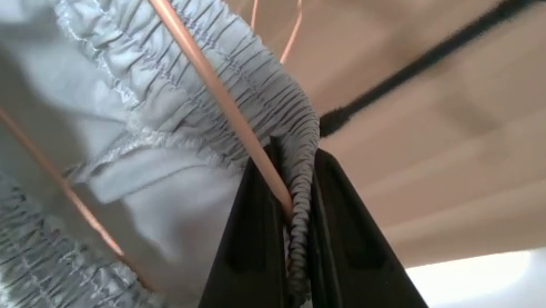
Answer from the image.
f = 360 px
Prompt: which is deeper the spot at (496, 93) or the spot at (484, 269)
Response: spot at (484, 269)

Prompt: So which is further, the spot at (408, 228) or the spot at (372, 58)?
Response: spot at (408, 228)

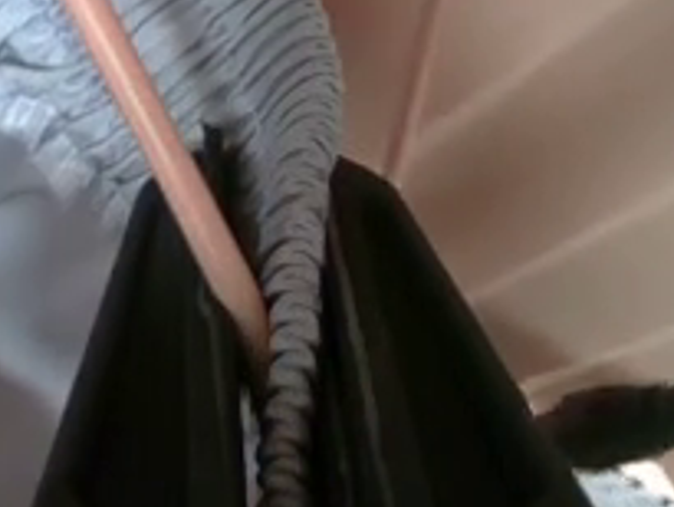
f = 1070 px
Prompt: which is deeper the spot at (475, 57) or the spot at (478, 192)
Response: spot at (478, 192)

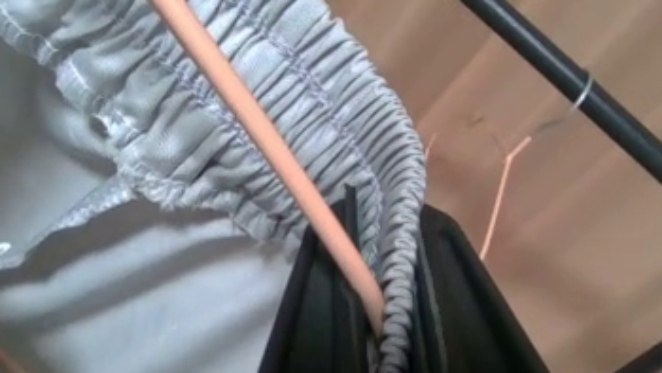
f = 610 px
Prompt: which is deeper the spot at (640, 29) or the spot at (564, 301)
Response: spot at (564, 301)

